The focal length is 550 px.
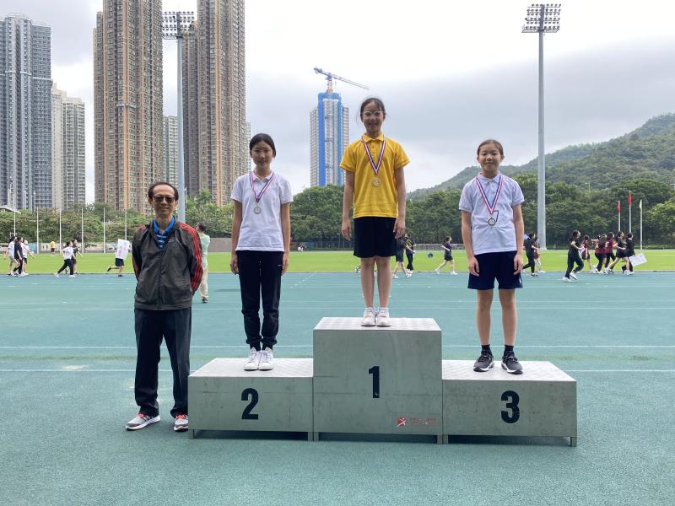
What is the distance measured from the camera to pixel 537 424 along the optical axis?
12.4 feet

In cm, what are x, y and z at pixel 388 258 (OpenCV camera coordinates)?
(42, 5, 455)

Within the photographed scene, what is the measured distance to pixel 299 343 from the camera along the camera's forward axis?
7602 mm

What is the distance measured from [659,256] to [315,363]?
142 ft

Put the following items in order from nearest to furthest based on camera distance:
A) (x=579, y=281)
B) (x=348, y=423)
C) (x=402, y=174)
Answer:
(x=348, y=423)
(x=402, y=174)
(x=579, y=281)

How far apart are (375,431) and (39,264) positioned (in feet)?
126

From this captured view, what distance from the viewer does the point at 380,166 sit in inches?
179

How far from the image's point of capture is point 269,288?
4.43 meters

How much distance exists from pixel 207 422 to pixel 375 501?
1565 millimetres

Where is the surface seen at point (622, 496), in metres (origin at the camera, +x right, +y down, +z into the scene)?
(1.52, 1.30, 2.92)

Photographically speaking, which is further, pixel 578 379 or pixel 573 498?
pixel 578 379

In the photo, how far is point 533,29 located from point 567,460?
46.2 m

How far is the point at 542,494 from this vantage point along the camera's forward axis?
116 inches

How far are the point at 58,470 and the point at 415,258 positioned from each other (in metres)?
38.7

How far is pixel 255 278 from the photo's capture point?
4.47 m

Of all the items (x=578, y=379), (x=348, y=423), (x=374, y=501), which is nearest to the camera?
(x=374, y=501)

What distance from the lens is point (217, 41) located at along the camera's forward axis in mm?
70125

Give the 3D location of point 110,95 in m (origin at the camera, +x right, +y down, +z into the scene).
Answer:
(-33.16, -22.95, 79.81)

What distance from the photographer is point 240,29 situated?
7469 cm

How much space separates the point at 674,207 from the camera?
6956 centimetres

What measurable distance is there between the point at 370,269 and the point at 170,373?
108 inches

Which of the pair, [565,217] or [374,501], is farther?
[565,217]

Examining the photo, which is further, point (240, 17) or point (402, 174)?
point (240, 17)
